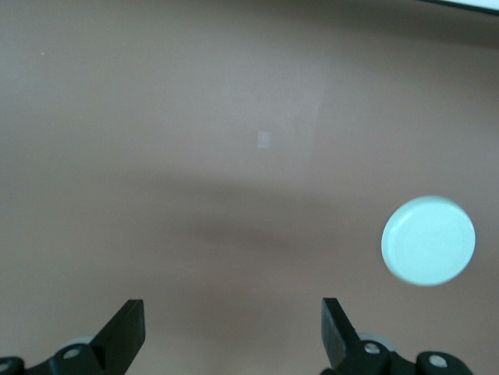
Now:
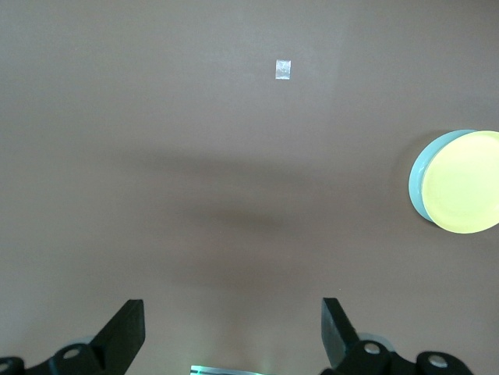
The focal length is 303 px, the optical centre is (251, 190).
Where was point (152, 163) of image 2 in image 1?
[142, 217]
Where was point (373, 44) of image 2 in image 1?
[344, 120]
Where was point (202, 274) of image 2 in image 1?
[183, 324]
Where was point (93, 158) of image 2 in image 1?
[88, 211]
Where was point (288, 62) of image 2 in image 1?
[269, 133]
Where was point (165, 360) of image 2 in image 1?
out of view
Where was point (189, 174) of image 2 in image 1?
[176, 228]
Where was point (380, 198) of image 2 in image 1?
[353, 256]
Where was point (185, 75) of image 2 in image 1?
[176, 141]
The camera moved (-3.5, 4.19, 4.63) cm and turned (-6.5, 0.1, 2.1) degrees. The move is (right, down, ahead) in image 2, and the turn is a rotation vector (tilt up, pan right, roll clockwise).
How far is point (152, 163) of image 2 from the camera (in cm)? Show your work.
Match in image 1: (142, 217)
Lens distortion: small
Corrected for the turn = (142, 217) rotated by (6.5, -0.1, -2.1) degrees = (142, 187)
Shift in y = 187 - 163 = 24 px
Pixels from centre = 187 - 190 = -3 px
Depth = (focal length * move down - pixels from centre * move ahead) / shift = (303 * 4.19 - (-3) * 4.63) / 24 = (1269.57 - (-13.89)) / 24 = 1283.46 / 24 = 53.5 cm
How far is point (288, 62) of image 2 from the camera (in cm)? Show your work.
Match in image 1: (269, 133)
Lens distortion: small
Corrected for the turn = (269, 133) rotated by (6.5, -0.1, -2.1) degrees = (266, 96)
Shift in y = 96 - 62 = 34 px
Pixels from centre = 96 - 190 = -94 px
Depth = (focal length * move down - pixels from centre * move ahead) / shift = (303 * 4.19 - (-94) * 4.63) / 34 = (1269.57 - (-435.22)) / 34 = 1704.79 / 34 = 50.1 cm
